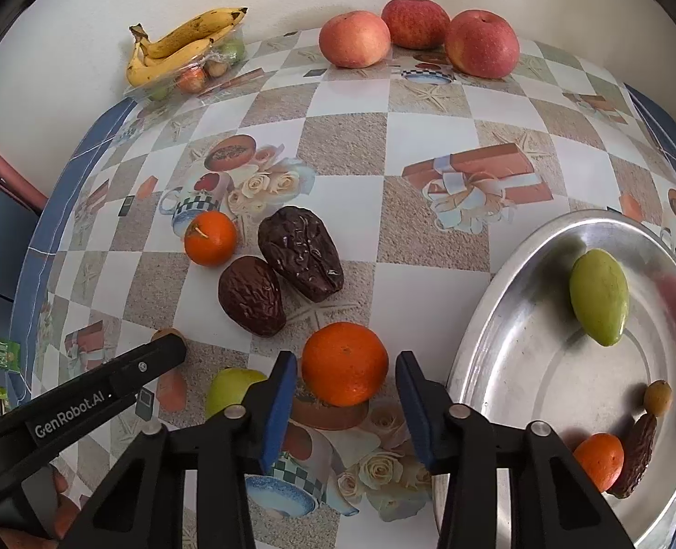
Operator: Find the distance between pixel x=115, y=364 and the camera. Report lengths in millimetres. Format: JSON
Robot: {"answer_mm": 98}
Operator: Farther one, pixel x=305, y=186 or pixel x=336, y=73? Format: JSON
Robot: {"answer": "pixel x=336, y=73"}
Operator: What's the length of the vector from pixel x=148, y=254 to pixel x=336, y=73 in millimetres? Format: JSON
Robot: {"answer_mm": 247}
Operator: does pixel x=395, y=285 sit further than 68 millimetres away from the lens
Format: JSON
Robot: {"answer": true}
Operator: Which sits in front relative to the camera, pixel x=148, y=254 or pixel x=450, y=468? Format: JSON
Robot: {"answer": "pixel x=450, y=468"}
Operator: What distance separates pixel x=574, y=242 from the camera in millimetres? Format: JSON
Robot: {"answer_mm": 116}
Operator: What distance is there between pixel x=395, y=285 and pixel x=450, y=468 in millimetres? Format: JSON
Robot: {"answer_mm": 104}
